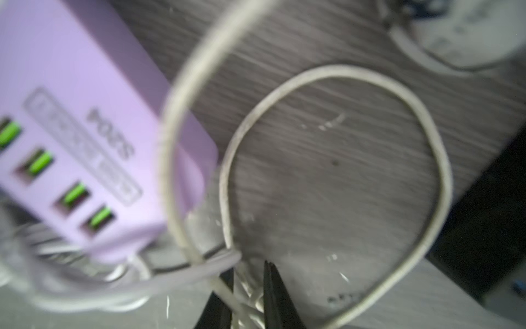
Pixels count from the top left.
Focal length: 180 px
Q: whats the distance gripper tips -> the purple power strip
Give it in cm.
A: 9.5 centimeters
